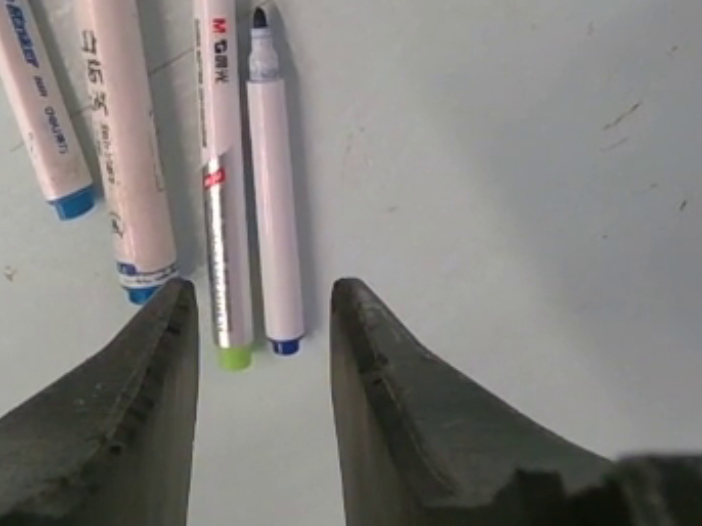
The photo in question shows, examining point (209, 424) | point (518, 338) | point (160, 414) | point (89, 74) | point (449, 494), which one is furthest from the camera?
point (209, 424)

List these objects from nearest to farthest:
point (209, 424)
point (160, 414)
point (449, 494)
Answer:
point (449, 494), point (160, 414), point (209, 424)

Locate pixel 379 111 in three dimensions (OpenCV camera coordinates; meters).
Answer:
(0.006, -0.036, 0.211)

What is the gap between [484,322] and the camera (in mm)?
228

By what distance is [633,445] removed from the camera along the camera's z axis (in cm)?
23.6

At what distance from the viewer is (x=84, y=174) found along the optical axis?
22.0 cm

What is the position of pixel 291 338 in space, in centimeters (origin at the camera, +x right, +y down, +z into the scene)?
(-1.6, 1.9, 22.8)

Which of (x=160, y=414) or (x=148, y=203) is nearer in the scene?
(x=160, y=414)

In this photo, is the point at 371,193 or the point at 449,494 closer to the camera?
the point at 449,494

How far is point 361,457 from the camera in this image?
9.9 cm

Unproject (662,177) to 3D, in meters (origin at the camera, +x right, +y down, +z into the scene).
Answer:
(0.071, -0.020, 0.209)

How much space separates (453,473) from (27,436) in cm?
4.0

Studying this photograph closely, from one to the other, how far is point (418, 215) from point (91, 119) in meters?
0.09

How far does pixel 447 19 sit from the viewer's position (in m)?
0.20

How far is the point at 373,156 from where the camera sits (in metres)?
0.21

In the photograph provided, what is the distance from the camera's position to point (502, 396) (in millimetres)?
235

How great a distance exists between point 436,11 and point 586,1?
33 mm

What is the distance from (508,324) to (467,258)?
2.0 centimetres

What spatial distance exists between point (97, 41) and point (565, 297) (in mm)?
129

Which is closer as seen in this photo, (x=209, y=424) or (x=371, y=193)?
(x=371, y=193)

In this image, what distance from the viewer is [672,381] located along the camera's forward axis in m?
0.23

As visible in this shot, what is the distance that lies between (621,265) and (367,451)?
0.14 m

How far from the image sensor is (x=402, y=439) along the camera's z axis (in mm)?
83
